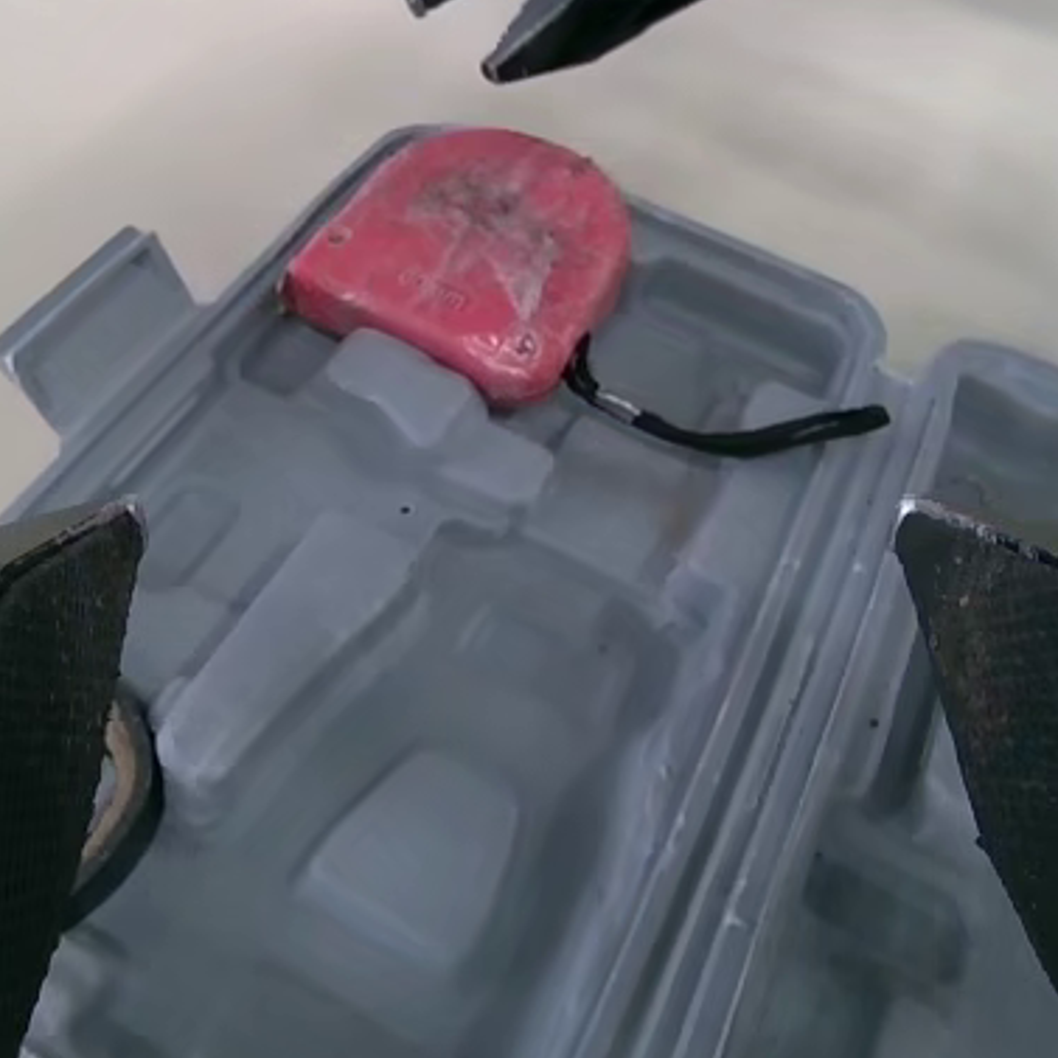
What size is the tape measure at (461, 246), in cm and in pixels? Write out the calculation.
Real size ~ 6.0 cm
Endpoints: (350, 198), (610, 311)
Apparent size = sqrt((610 - 350)**2 + (311 - 198)**2) = 283 px
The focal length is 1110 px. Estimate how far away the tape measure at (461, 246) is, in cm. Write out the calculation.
Depth = focal length * real size / apparent size = 1110 * 6.0 / 283 = 23.5 cm
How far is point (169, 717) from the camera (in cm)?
16.8
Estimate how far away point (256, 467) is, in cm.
20.4
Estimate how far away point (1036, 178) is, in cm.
29.3
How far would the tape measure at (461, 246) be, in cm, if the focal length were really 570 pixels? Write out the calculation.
Depth = focal length * real size / apparent size = 570 * 6.0 / 283 = 12.1 cm
